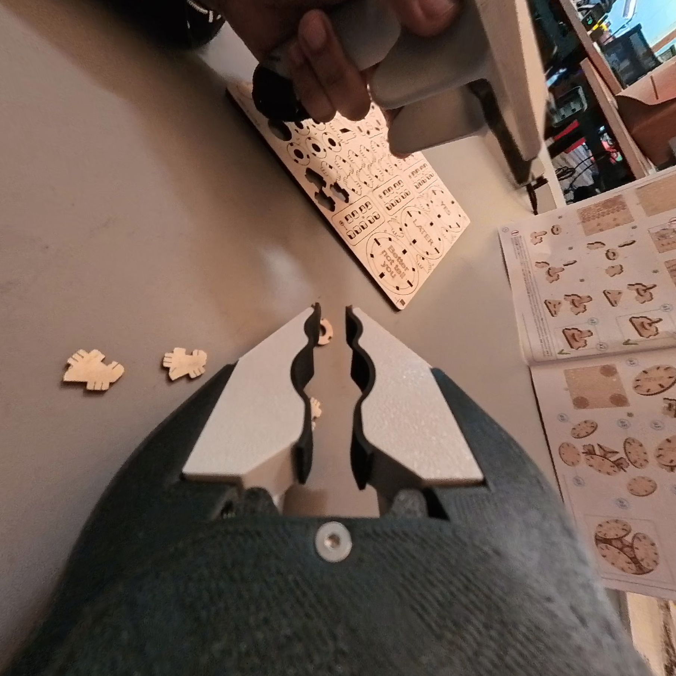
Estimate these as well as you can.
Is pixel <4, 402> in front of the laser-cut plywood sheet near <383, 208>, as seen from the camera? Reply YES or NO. YES
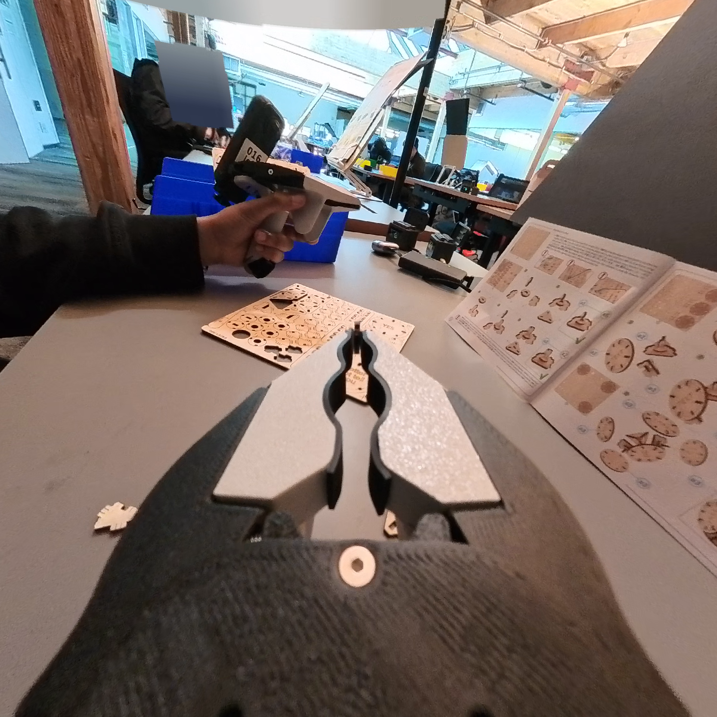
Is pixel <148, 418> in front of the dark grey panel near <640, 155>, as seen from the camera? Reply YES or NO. YES
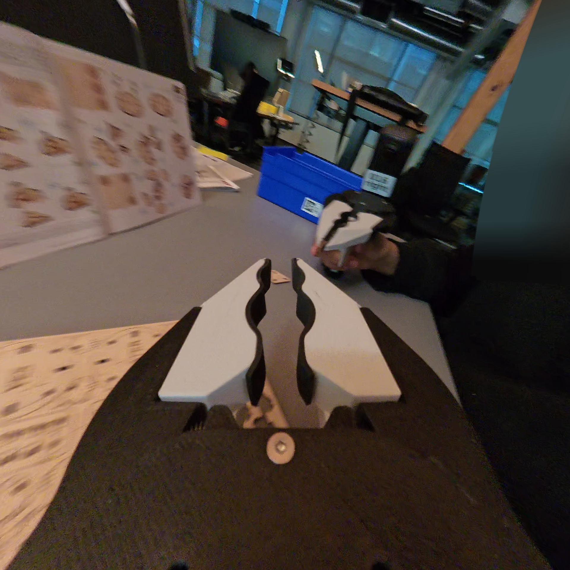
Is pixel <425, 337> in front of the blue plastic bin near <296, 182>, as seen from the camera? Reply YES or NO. YES
